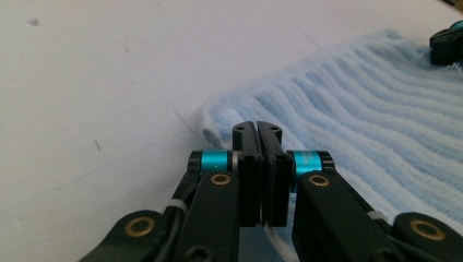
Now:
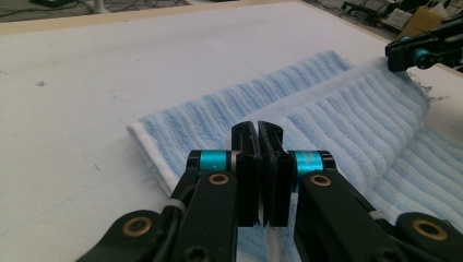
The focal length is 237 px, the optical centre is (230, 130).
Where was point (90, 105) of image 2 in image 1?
[94, 58]
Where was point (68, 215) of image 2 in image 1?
[55, 210]
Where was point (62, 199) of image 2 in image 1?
[49, 185]
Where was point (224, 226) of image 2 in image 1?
on the gripper
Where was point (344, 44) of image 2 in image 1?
[408, 11]
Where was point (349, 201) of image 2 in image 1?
on the gripper
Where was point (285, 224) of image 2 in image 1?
on the gripper
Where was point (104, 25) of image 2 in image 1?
out of view
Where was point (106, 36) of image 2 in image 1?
out of view
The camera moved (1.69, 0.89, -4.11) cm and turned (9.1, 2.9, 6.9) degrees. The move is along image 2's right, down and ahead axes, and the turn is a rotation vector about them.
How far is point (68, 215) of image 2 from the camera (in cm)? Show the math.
In image 1: (55, 210)
Lens distortion: small
Corrected for the turn = (55, 210) rotated by (-9.1, -2.9, -6.9) degrees = (35, 284)
Disparity in y = 284 - 215 = 69 px
Pixels from centre = 284 - 130 = 154 px
Depth = (focal length * move down - pixels from centre * move ahead) / disparity = (237 * 0.89 - 154 * (-4.11)) / 69 = (210.93 - (-632.94)) / 69 = 843.87 / 69 = 12.2 cm
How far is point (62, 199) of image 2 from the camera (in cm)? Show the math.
In image 1: (49, 185)
Lens distortion: small
Corrected for the turn = (49, 185) rotated by (-9.1, -2.9, -6.9) degrees = (28, 255)
Disparity in y = 255 - 199 = 56 px
Pixels from centre = 255 - 130 = 125 px
Depth = (focal length * move down - pixels from centre * move ahead) / disparity = (237 * 0.89 - 125 * (-4.11)) / 56 = (210.93 - (-513.75)) / 56 = 724.68 / 56 = 12.9 cm
